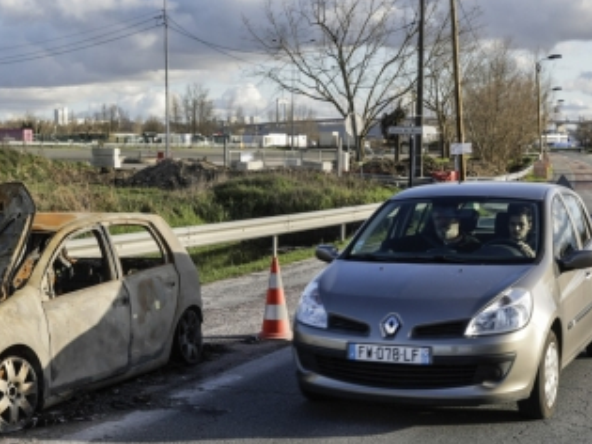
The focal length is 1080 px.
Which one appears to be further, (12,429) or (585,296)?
(585,296)

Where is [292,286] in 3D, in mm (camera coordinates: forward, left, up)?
(15121, 54, -907)

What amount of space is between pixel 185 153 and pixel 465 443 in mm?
63012

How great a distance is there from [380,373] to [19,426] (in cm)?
240

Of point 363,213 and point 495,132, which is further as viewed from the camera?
point 495,132

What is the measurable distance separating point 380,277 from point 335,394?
90cm

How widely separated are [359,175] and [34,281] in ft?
97.1

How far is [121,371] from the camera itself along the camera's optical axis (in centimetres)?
811

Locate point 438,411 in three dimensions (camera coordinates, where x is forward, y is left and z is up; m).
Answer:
(7.76, -1.01, -1.35)

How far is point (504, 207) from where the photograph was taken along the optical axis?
8487mm

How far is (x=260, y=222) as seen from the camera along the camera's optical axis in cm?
1911

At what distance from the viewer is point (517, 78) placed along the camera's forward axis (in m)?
69.6

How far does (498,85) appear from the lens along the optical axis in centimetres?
6072

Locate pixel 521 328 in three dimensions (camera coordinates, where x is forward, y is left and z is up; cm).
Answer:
(717, -146, -69)

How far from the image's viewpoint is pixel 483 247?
814cm

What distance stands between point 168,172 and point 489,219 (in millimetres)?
26483

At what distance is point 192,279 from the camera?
30.3 ft

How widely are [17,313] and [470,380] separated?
2984mm

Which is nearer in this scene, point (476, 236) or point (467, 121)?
point (476, 236)

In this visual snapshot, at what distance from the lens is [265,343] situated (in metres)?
10.5

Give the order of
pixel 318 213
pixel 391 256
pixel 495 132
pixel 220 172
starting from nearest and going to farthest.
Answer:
pixel 391 256 < pixel 318 213 < pixel 220 172 < pixel 495 132

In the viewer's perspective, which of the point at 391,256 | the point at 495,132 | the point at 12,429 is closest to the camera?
the point at 12,429

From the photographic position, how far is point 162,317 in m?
8.70
